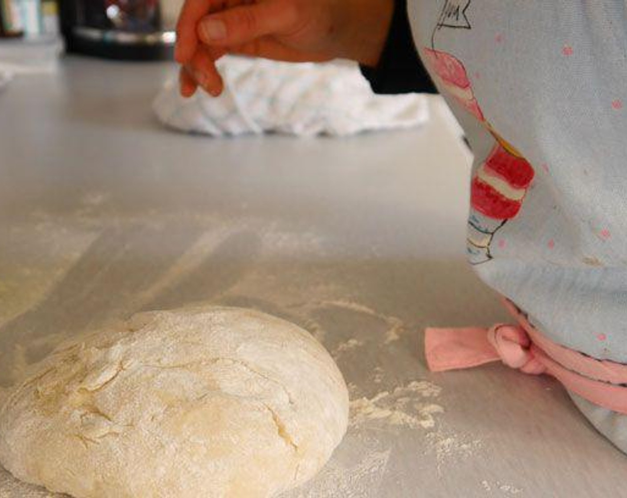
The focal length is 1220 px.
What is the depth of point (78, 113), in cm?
172.5
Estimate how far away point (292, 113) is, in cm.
161.7
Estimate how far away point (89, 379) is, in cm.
91.9
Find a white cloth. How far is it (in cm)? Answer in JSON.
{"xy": [289, 101], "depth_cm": 161.1}
